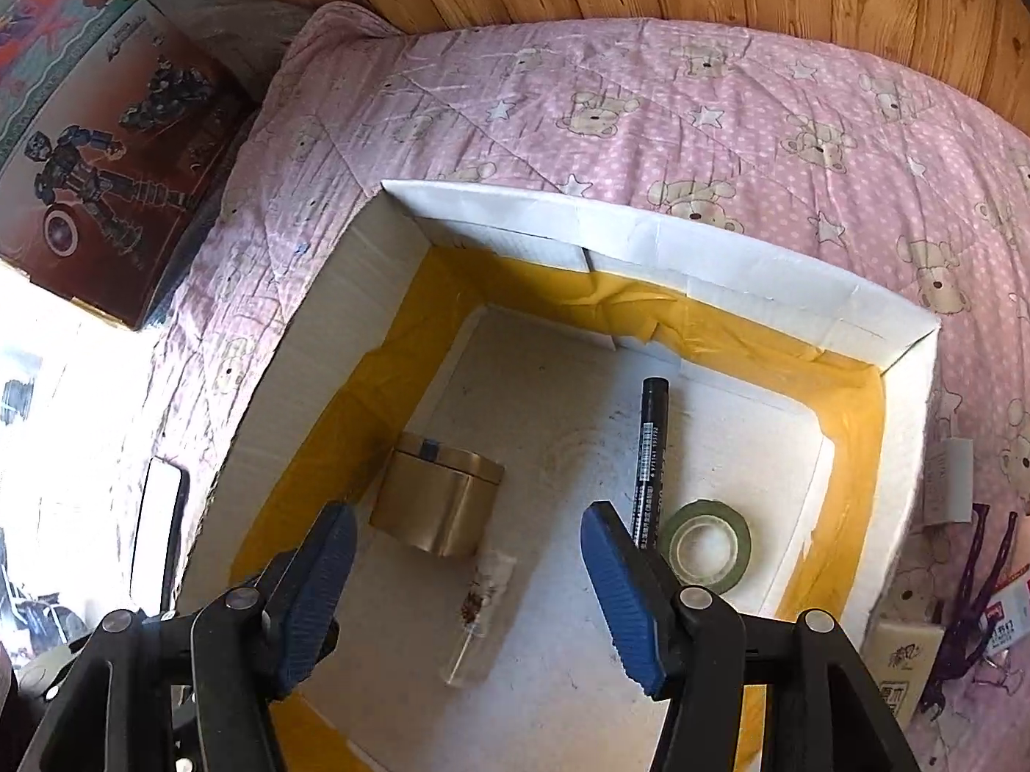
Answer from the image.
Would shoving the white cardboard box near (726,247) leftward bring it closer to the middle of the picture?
yes

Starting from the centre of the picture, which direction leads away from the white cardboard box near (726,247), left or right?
left

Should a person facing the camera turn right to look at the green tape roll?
no

